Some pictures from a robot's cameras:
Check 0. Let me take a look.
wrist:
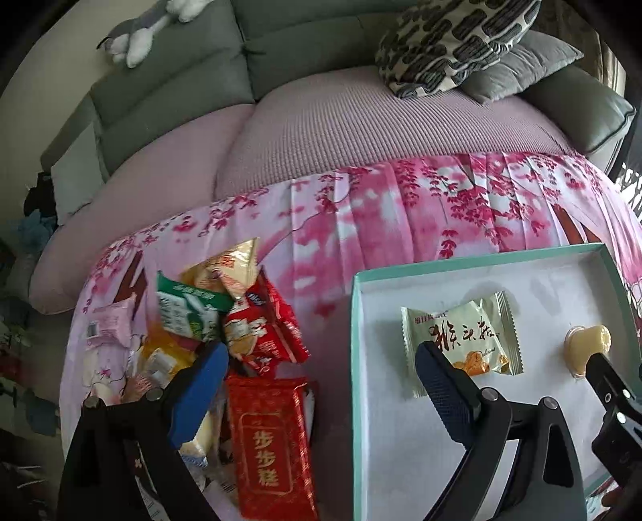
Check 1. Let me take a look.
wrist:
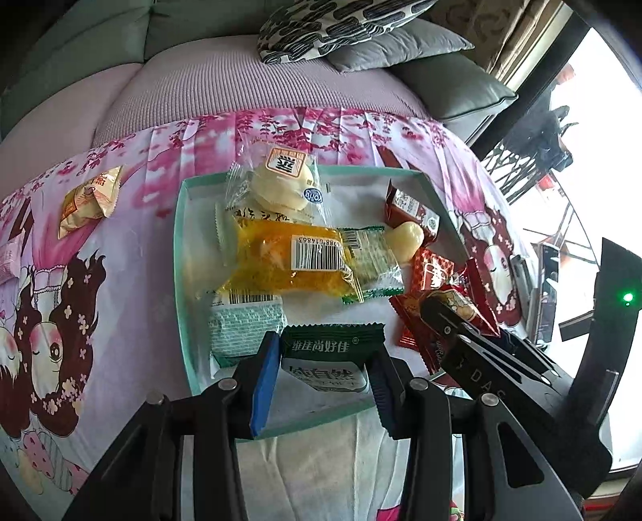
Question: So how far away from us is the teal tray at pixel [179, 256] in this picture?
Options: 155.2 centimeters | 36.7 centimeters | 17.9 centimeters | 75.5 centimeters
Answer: 17.9 centimeters

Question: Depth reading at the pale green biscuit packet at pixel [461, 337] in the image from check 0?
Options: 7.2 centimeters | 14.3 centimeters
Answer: 14.3 centimeters

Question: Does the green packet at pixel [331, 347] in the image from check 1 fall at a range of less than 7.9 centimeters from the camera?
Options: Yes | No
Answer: No

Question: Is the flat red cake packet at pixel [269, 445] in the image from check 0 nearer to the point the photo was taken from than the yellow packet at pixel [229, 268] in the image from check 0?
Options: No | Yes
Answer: Yes

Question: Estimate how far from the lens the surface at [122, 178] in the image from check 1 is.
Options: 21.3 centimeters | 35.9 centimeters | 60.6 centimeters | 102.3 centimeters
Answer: 21.3 centimeters

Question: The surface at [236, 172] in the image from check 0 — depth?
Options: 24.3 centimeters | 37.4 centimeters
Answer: 37.4 centimeters

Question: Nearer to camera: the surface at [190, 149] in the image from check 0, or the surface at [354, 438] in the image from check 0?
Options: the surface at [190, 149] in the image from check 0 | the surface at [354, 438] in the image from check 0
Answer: the surface at [354, 438] in the image from check 0

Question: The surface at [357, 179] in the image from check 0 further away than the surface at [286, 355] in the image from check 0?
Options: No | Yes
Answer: Yes

